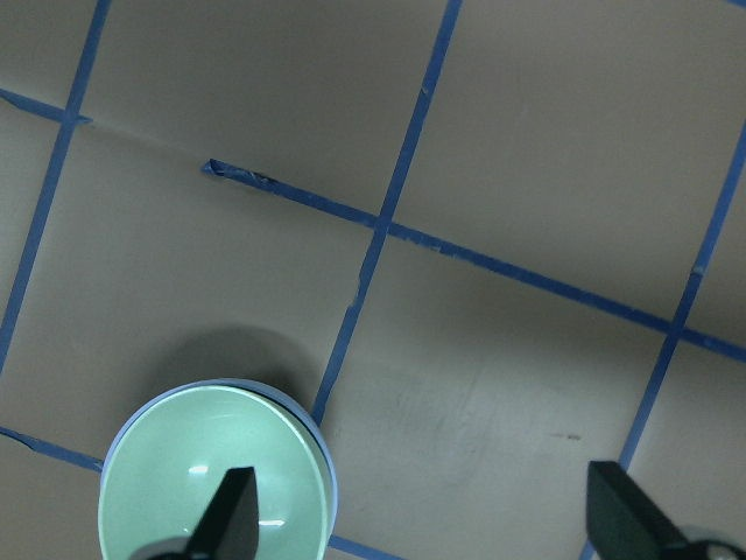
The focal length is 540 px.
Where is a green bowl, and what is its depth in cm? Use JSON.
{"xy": [169, 457], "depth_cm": 38.7}
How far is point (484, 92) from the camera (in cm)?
39.7
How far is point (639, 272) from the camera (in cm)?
41.0
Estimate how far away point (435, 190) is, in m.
0.402
